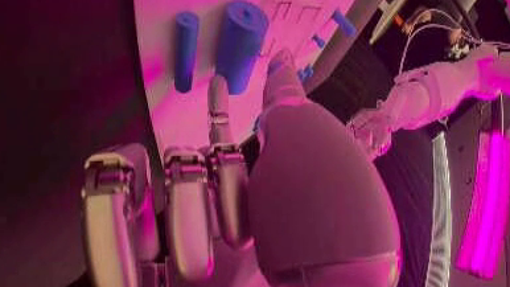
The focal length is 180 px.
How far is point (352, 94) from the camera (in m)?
1.43
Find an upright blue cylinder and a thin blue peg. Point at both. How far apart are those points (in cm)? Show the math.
Upright blue cylinder: at (239, 44), depth ≈ 12.0 cm
Thin blue peg: at (186, 50), depth ≈ 10.3 cm
Difference across the image ≈ 3.3 cm
Depth difference = 12.0 - 10.3 = 1.7 cm
Straight-line distance = √(difference across the image² + depth difference²) = √(3.3² + 1.7²) = 3.7 cm
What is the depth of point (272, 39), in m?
0.17
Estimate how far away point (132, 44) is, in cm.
9.0
